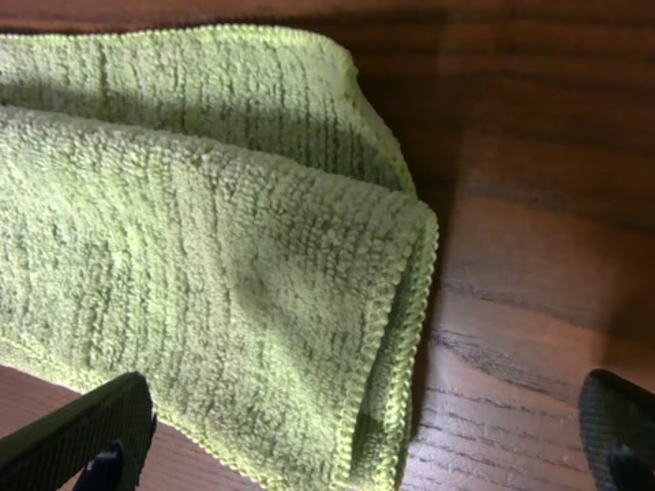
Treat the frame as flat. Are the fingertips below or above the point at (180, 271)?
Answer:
Below.
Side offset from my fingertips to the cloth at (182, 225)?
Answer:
4.6 cm left.
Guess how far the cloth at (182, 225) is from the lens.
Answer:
11.4 cm.
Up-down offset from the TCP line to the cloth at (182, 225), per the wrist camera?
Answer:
2.8 cm up.
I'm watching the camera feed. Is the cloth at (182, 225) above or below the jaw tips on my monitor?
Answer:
Above.
